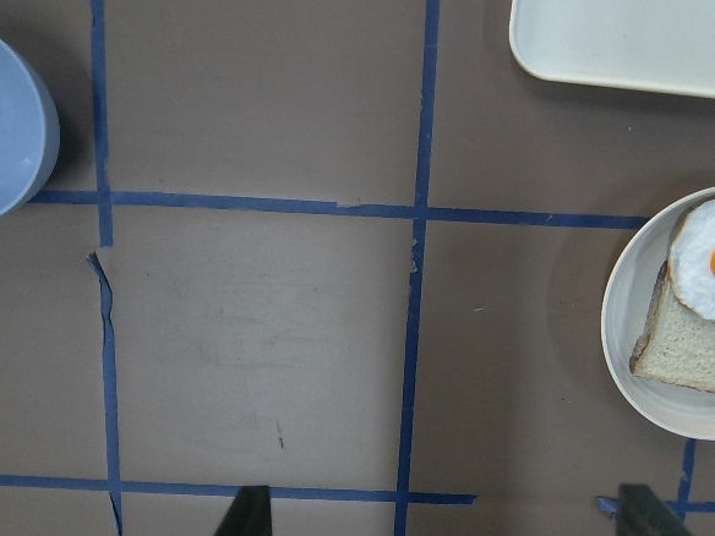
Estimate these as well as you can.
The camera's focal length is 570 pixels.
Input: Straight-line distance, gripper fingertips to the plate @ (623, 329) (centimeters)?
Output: 33.2 cm.
